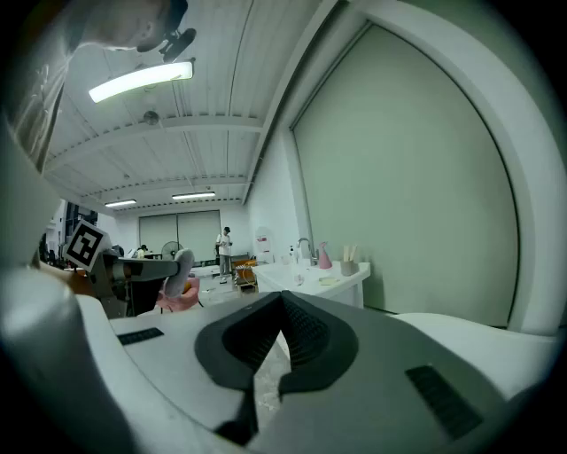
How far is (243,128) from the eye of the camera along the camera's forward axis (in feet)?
5.79

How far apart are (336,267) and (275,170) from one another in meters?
1.66

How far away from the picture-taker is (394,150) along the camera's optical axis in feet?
2.06

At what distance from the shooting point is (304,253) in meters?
1.47

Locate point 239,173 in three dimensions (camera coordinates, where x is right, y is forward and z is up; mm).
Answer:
(-1227, 3530, 1409)

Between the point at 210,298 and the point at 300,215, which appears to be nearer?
the point at 300,215

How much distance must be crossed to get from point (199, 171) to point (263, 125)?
2233mm

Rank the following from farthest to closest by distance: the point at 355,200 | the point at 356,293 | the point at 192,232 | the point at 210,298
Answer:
the point at 192,232 → the point at 210,298 → the point at 355,200 → the point at 356,293

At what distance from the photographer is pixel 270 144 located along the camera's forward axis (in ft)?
7.11

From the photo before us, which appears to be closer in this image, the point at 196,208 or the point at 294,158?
the point at 294,158

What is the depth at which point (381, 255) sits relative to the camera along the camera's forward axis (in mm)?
778

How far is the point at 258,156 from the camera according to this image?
2558 mm

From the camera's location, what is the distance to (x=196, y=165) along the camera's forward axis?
8.929 feet

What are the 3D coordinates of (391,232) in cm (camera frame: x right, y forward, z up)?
(68.4, 71.3, -5.9)

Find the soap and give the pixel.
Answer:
(183,270)

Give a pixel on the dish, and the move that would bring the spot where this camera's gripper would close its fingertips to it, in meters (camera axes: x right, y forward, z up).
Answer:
(328, 281), offset (0.261, 0.594, -0.276)

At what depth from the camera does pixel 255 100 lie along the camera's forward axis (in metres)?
1.51

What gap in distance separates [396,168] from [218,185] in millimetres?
4411

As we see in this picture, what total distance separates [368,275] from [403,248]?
0.27 metres
